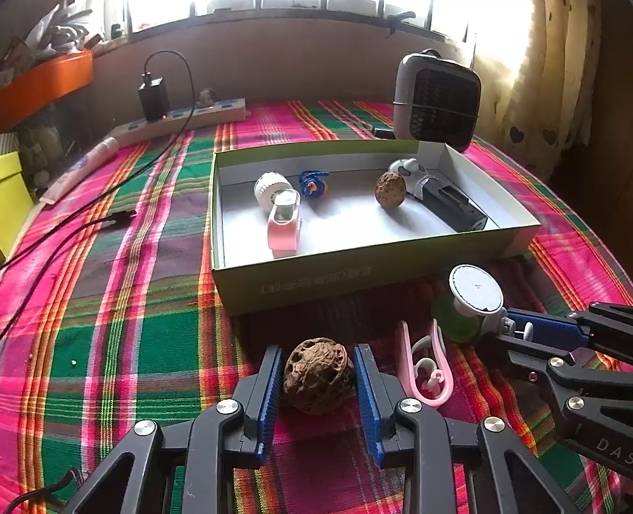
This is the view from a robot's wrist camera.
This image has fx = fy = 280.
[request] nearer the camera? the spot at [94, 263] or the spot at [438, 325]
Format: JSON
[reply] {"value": "spot at [438, 325]"}
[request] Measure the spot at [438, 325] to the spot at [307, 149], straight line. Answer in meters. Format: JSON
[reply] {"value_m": 0.184}
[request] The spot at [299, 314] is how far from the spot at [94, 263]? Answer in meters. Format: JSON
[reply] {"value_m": 0.170}
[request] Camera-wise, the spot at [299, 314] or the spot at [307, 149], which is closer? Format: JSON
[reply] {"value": "spot at [299, 314]"}
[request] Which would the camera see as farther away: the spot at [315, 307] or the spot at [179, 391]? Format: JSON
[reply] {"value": "spot at [315, 307]"}
